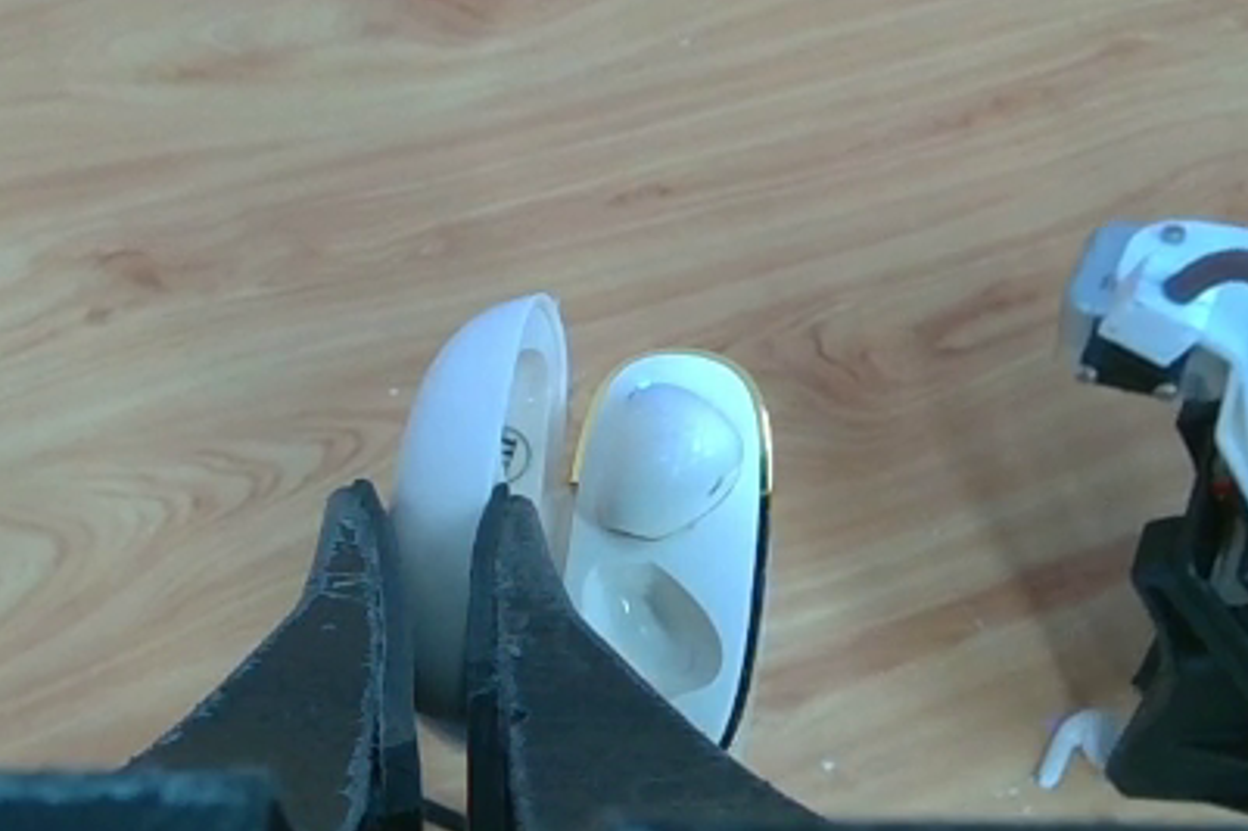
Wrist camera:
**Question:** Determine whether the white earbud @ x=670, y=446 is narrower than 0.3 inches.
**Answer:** no

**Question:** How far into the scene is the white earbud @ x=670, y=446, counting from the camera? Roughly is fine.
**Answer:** 15 centimeters

